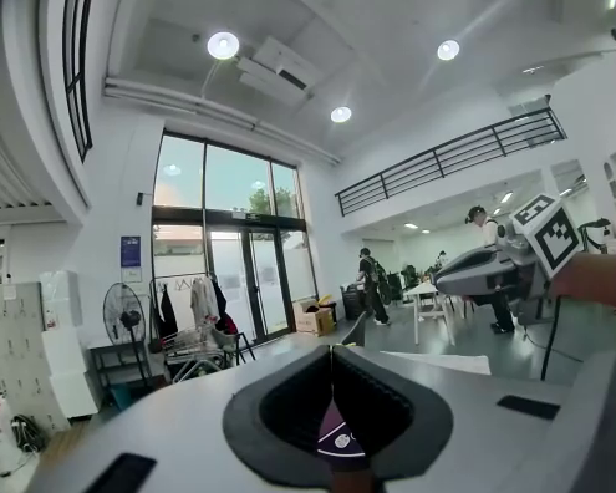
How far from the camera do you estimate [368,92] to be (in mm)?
3878

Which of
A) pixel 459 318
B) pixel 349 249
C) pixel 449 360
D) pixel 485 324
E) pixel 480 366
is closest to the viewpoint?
pixel 480 366

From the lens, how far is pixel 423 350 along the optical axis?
191.9 cm

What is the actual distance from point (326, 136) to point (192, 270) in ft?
17.015

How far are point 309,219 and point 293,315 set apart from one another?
253.6cm

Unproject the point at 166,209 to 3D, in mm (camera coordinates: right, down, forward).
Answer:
(-2481, -653, 2913)

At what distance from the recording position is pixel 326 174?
5.914 metres

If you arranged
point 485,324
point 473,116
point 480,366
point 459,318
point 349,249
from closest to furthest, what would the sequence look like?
1. point 480,366
2. point 485,324
3. point 459,318
4. point 473,116
5. point 349,249

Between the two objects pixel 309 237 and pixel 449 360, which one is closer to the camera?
pixel 449 360

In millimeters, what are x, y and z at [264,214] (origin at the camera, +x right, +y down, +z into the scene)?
(-1010, -734, 4319)

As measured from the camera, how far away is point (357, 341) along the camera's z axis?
4.481 feet

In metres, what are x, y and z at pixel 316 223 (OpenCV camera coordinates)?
(0.232, -0.635, 5.140)

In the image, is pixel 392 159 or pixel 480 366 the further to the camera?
pixel 392 159

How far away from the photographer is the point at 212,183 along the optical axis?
3.690 meters

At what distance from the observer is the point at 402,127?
4.337m

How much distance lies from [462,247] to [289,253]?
597.9 cm

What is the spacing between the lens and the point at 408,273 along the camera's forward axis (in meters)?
6.240

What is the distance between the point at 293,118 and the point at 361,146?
7.209 feet

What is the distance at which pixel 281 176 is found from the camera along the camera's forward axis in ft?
16.966

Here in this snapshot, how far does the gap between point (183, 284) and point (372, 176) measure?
5.131m

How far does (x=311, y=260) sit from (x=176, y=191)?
3.505 m

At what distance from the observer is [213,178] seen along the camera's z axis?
12.283ft

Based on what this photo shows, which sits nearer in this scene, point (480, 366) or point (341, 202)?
point (480, 366)
